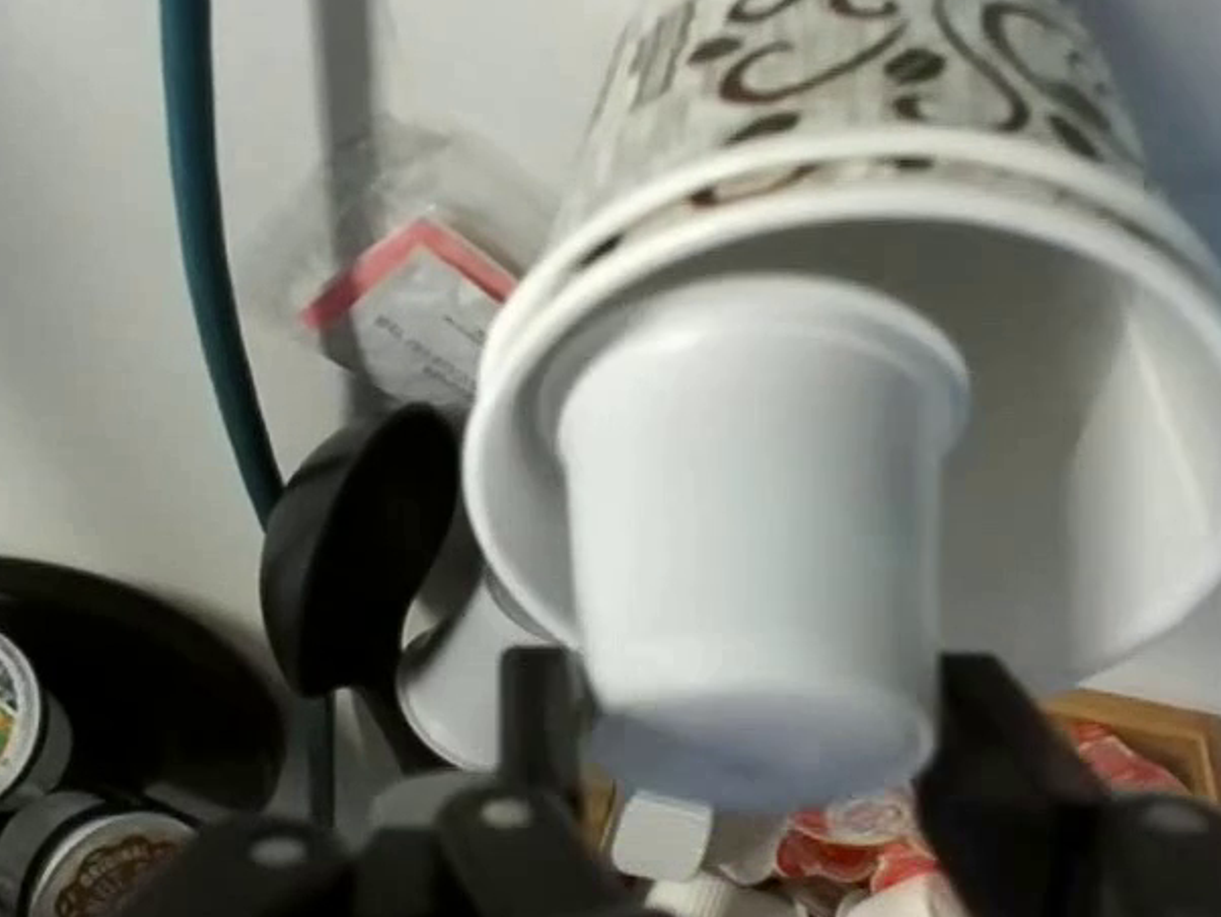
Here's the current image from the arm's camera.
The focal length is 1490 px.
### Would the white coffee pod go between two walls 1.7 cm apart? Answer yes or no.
No

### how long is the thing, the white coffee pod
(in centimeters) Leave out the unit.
6

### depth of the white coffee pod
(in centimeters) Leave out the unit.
15

